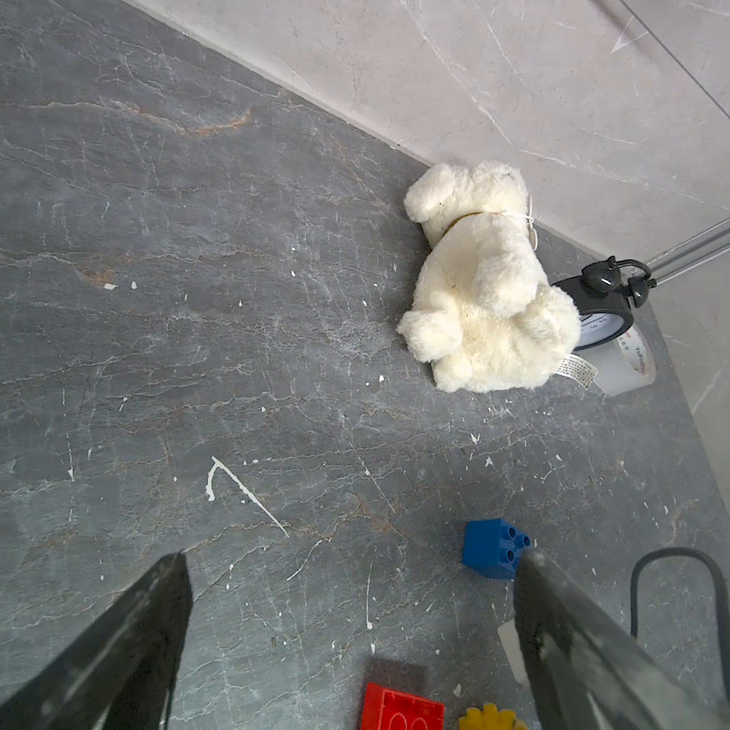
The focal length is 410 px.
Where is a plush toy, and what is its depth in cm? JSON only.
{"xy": [488, 272], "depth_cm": 30.9}
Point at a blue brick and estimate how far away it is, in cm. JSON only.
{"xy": [496, 543], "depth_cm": 32.2}
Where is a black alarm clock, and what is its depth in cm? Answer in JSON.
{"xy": [606, 297], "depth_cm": 42.9}
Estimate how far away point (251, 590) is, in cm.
25.0
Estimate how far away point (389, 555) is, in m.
0.303
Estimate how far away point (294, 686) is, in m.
0.242
